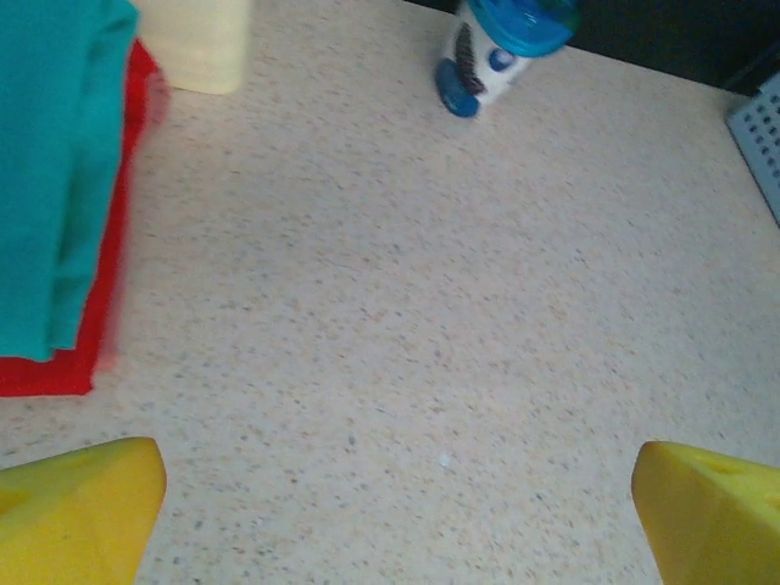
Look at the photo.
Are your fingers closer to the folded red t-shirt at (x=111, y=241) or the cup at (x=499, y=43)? The folded red t-shirt.
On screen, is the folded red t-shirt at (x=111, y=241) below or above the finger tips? Above.
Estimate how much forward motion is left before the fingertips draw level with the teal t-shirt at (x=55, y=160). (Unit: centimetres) 14.3 cm.
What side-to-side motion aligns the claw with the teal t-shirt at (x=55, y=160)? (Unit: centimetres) Left by 15.3 cm.
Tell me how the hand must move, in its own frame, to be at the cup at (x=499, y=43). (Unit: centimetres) Right by 7.0 cm; up by 7.8 cm; forward by 31.1 cm.
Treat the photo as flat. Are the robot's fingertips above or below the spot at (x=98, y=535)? Above.
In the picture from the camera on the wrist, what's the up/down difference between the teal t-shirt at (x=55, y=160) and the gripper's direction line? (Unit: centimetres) Up by 3.0 cm.
